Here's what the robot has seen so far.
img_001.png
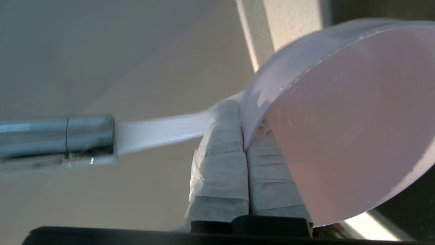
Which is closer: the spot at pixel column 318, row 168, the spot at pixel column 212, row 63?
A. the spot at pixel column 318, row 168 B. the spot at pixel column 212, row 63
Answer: A
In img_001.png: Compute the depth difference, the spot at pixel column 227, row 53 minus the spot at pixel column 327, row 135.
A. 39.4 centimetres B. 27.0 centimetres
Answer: B
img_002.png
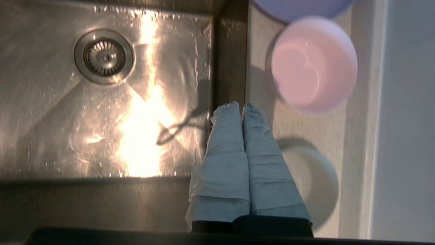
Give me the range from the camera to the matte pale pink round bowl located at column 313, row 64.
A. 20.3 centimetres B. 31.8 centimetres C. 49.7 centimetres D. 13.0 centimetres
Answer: B
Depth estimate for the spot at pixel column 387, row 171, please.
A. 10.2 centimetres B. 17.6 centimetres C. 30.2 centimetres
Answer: C
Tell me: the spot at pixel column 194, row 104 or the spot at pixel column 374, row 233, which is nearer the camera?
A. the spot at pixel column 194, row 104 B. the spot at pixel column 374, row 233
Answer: B
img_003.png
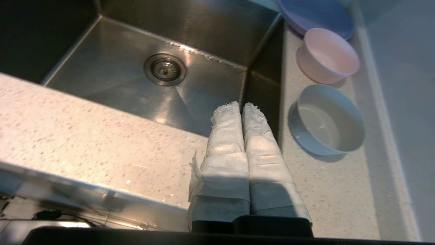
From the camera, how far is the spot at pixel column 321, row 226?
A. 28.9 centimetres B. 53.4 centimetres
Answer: A
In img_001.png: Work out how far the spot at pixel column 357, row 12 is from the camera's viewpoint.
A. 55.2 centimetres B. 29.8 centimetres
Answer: B
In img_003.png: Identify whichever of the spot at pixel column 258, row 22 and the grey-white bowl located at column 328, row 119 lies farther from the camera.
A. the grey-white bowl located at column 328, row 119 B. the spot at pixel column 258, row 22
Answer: B
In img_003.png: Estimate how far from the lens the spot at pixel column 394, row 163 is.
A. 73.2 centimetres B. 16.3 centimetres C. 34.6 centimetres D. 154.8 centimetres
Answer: C
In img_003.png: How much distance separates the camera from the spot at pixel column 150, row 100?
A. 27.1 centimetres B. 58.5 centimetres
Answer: B
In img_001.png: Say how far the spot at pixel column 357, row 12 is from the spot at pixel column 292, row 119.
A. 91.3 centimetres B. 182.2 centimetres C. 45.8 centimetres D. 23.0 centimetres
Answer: D
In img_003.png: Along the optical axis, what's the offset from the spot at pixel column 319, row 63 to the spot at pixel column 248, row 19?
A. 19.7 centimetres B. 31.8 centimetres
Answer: A
